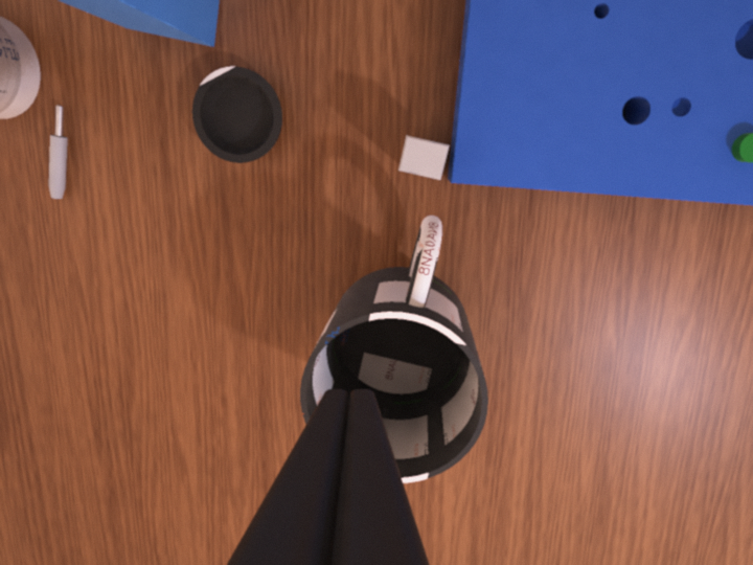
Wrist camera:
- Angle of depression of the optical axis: 74 deg
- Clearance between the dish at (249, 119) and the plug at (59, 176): 8 centimetres
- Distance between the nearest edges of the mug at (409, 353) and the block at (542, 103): 2 centimetres
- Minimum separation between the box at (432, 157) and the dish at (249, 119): 7 centimetres
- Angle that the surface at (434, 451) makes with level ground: 90 deg
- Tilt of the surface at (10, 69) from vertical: 0 deg
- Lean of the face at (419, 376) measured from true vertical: 90 deg
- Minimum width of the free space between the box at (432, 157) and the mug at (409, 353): 2 centimetres
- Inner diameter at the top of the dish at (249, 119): 4 centimetres
